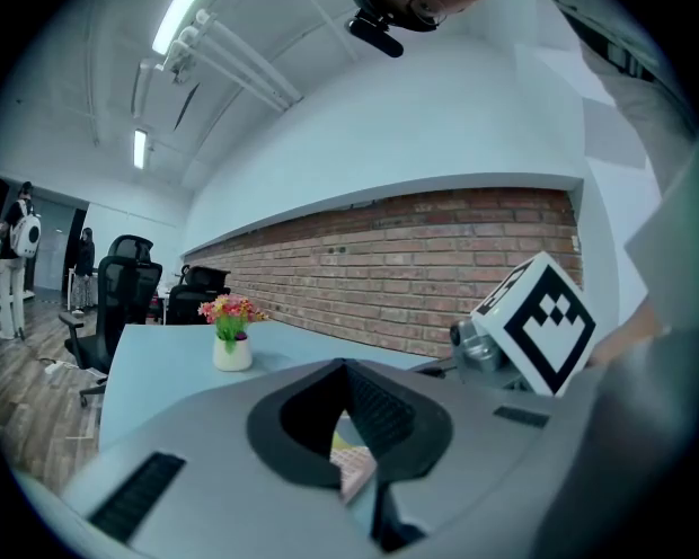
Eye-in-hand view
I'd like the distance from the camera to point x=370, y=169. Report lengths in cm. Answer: 66.6 cm
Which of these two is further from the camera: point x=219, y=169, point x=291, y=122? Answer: Point x=219, y=169
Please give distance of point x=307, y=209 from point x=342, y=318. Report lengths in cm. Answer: 62.0 cm
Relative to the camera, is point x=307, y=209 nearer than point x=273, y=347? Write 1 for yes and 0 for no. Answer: 0
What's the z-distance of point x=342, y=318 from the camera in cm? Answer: 80.8 cm
